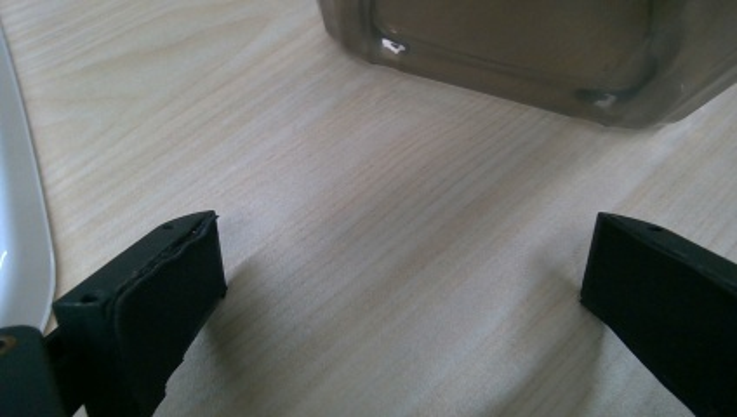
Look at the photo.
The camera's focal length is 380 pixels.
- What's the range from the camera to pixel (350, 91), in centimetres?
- approximately 13.0cm
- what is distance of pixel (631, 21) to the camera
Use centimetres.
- approximately 14.1cm
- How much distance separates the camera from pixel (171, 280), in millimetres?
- approximately 68mm
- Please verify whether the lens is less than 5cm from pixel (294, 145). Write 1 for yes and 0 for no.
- 0
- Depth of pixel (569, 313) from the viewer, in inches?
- approximately 3.9in
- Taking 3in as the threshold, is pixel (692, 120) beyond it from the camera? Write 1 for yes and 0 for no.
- 1
